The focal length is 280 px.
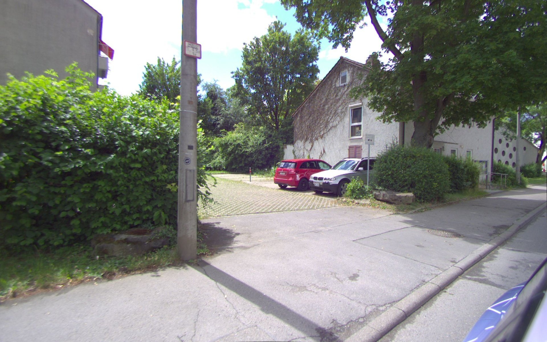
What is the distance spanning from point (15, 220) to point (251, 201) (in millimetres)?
6428

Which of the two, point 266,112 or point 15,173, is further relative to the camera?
point 266,112

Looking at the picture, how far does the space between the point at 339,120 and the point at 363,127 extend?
2246 millimetres

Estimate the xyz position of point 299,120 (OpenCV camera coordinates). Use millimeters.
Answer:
(2553, -3907, 24457)

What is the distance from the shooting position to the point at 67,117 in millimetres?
4264

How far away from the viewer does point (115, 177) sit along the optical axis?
425cm

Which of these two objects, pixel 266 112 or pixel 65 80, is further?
pixel 266 112

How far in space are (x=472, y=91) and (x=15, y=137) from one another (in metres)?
15.0

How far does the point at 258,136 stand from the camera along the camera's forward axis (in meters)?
25.0

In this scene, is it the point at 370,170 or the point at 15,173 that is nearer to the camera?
the point at 15,173

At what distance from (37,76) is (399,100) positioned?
14.0 metres

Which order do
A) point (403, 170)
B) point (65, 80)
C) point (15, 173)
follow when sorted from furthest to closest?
point (403, 170)
point (65, 80)
point (15, 173)

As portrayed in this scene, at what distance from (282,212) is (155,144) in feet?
14.3

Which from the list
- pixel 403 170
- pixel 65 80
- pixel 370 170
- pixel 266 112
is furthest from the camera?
pixel 266 112

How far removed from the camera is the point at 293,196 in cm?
1124

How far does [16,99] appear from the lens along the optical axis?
4.19 meters

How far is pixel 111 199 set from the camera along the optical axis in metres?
4.42

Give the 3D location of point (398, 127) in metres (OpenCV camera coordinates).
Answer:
(7.56, -2.28, 16.54)

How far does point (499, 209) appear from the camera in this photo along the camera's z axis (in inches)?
369

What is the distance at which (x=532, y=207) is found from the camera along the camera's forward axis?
33.0 ft

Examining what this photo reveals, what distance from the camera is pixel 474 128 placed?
21.4 meters

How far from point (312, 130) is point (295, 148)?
255 cm

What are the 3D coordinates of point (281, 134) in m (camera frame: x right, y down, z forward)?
(1.10, -3.12, 27.95)
